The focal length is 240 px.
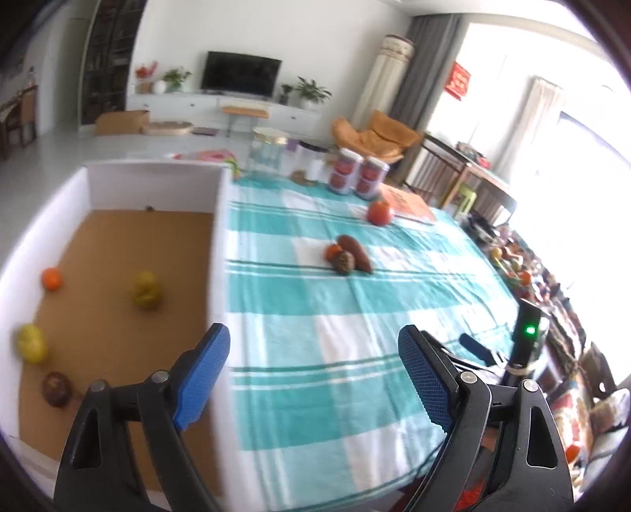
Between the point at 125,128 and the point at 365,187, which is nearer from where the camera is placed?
the point at 365,187

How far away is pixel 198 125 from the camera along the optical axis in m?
2.24

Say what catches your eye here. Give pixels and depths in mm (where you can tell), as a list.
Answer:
- teal checked cloth (316, 315): 342 mm
- small orange fruit (333, 251): 422 mm
- orange book (407, 205): 713 mm
- white-walled box (219, 244): 243 mm
- dark brown fruit (56, 389)
- glass jar (267, 152)

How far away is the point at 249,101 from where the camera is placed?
2224 mm

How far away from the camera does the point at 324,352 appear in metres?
0.30

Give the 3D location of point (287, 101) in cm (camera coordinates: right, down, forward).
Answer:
(-28.8, -186.5, 240.9)

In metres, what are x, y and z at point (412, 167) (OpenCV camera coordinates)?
(1.091, -1.019, 2.351)

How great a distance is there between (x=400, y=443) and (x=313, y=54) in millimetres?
3201

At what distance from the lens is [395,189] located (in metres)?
0.76

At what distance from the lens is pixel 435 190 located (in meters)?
2.21

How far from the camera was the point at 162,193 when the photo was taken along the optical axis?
0.37 m

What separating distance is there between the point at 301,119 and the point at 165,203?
2646mm

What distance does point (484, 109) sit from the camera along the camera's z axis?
2.01m

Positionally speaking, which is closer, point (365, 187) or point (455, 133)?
point (365, 187)

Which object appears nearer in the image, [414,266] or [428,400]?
[428,400]

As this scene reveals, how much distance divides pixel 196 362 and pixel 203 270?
27.7cm

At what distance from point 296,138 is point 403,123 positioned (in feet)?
4.17

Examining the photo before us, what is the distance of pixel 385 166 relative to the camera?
0.63m
